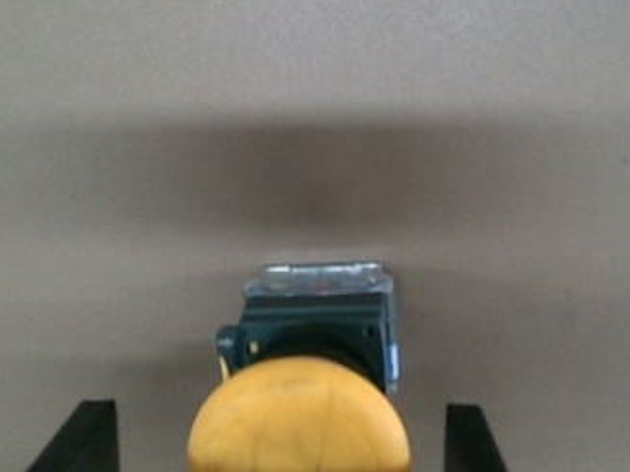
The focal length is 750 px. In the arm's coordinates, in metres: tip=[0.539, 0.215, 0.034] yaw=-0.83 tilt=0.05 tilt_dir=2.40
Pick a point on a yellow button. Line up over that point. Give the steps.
Yellow button: at (301, 457)
Going straight down, the gripper lands at: (287, 438)
Gap right in the picture ≈ 0.006 m
Gap up in the picture ≈ 0.014 m (measured parallel to the ground, though from here the point appears below the landing spot)
Picture right, in the arm's axes = (cos(yaw), sin(yaw)) = (cos(-0.83), sin(-0.83)) = (0.675, -0.738)
Picture up, in the arm's axes = (-sin(yaw), cos(yaw)) = (0.738, 0.675)
Move = gap right × picture right + gap up × picture up = 0.006 × (0.675, -0.738) + 0.014 × (0.738, 0.675) = (0.014, 0.005) m
Target = tip + move = (0.539, 0.215) + (0.014, 0.005) = (0.553, 0.220) m
Length of the move = √(0.014² + 0.005²) = 0.015 m
Lined up before moving (within 0.02 m)? 0.015 < 0.02, so yes
